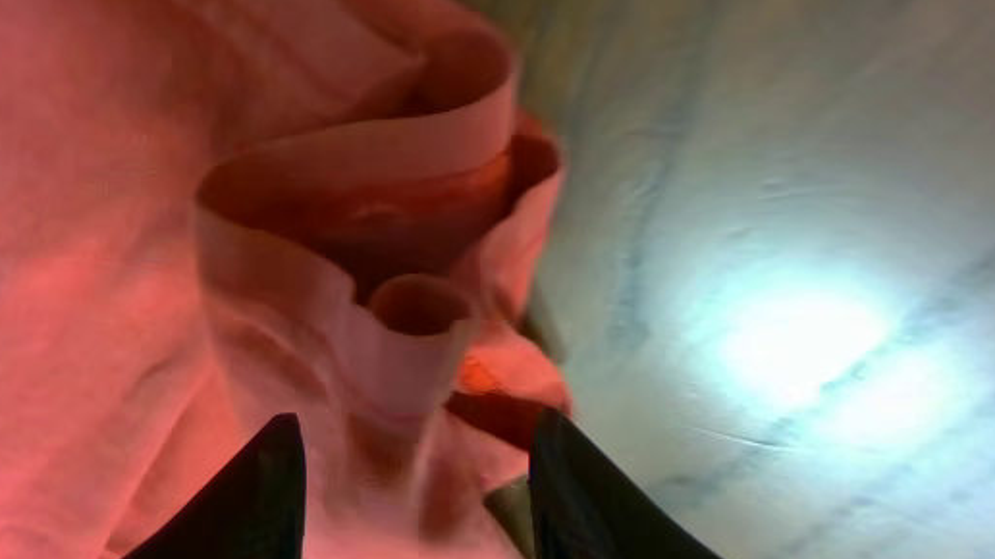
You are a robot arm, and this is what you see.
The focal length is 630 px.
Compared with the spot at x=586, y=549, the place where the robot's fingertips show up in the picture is higher.
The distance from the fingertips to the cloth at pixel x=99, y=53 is 10 cm.
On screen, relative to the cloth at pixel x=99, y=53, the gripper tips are lower.
